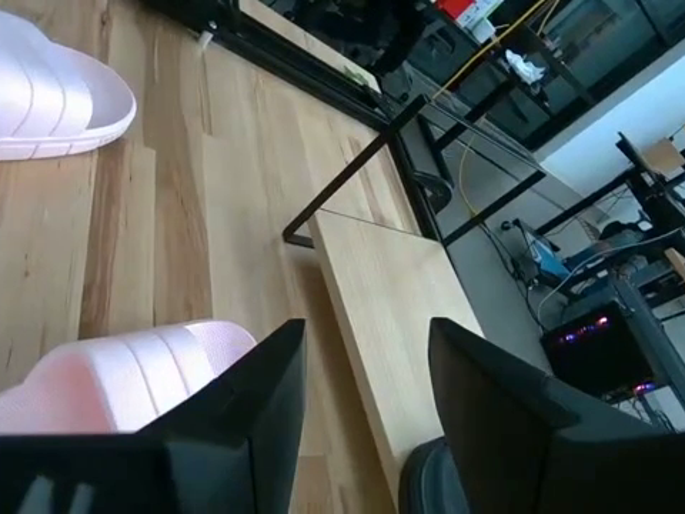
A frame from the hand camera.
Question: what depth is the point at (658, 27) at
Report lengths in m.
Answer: 4.129 metres, roughly.

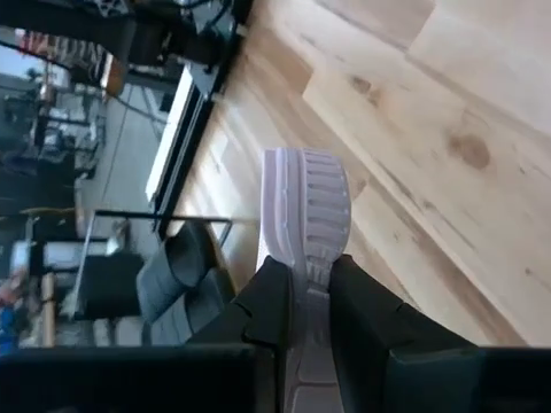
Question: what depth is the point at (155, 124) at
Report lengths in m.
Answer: 3.664 metres, roughly.

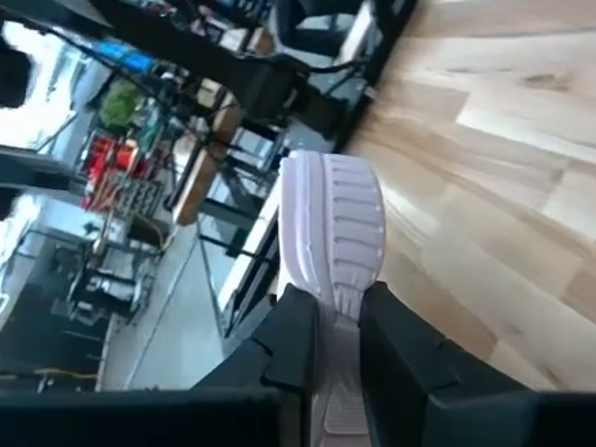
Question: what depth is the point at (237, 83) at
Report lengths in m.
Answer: 0.565 metres, roughly.

